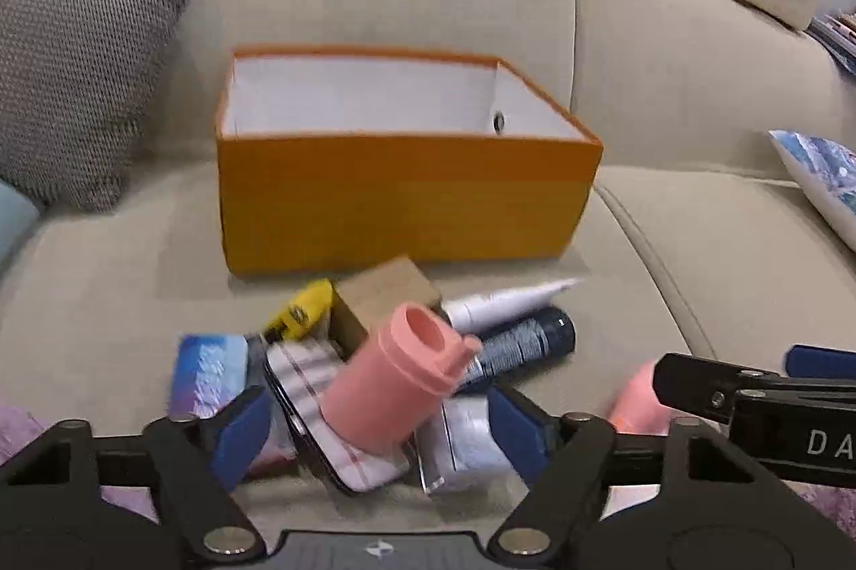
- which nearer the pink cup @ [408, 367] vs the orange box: the pink cup
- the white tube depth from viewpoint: 30.1 cm
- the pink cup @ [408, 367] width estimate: 4.6 cm
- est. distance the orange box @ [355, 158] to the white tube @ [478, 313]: 11.6 cm
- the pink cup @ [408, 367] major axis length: 7.4 cm
